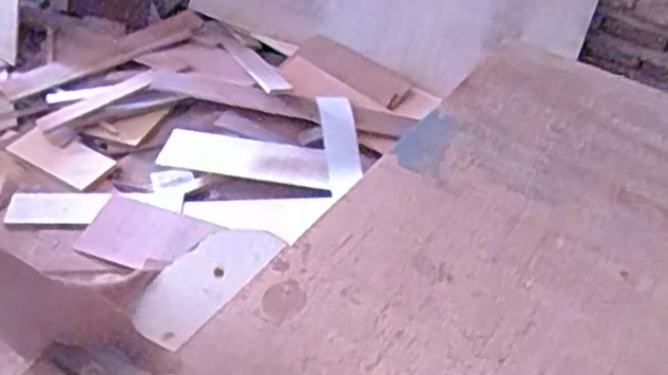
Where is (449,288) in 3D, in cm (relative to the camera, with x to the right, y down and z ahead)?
(10.8, 9.5, 71.2)

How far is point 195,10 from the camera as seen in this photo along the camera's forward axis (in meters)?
2.211

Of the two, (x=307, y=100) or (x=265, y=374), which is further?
(x=307, y=100)

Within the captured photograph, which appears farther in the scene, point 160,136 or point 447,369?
point 160,136

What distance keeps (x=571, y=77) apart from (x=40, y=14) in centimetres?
170.7

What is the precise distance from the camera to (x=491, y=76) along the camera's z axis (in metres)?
0.988

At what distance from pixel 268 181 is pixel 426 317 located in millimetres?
1111

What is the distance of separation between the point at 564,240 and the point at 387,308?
207 mm

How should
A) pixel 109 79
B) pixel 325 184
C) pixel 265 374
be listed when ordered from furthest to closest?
pixel 109 79
pixel 325 184
pixel 265 374

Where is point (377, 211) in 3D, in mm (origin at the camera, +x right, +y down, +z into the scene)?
(45, 25, 780)

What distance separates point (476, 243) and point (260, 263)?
21.3 centimetres

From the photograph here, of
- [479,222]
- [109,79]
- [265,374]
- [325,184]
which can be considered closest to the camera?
[265,374]

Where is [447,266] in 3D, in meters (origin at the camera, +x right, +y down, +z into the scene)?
(0.109, 0.076, 0.728)

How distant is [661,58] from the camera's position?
171.5 centimetres

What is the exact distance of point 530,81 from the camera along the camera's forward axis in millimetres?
968

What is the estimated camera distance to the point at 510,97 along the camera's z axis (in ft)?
3.105

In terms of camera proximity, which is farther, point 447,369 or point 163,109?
point 163,109

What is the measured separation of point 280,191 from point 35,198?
0.575 meters

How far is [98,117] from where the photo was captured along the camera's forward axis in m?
1.883

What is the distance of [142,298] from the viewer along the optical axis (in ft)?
2.243

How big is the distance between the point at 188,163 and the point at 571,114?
1.088m

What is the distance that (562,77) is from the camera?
3.155 feet

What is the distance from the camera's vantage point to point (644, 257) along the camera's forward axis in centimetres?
75.7
